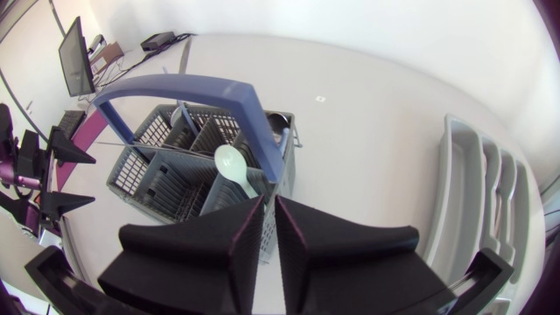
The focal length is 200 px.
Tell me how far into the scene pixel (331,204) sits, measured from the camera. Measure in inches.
10.4in.
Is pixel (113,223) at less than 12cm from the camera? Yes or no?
No.
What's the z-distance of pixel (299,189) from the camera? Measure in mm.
286mm.
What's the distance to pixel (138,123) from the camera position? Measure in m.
0.456m.
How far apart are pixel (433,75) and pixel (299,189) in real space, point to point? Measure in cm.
52.2cm.
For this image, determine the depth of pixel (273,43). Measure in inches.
23.6in.
